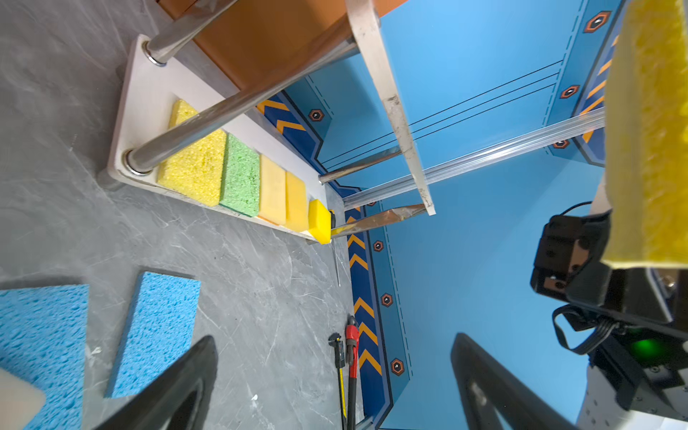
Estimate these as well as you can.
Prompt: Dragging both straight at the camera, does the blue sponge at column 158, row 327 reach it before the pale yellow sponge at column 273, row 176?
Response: Yes

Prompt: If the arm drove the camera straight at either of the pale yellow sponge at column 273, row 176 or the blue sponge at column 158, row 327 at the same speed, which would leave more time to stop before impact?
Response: The pale yellow sponge

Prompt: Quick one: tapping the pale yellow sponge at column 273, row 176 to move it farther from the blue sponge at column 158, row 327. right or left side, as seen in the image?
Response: Left

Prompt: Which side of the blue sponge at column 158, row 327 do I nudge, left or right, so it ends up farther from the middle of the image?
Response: Right

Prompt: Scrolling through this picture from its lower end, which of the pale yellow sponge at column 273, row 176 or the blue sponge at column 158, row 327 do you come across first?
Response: The blue sponge

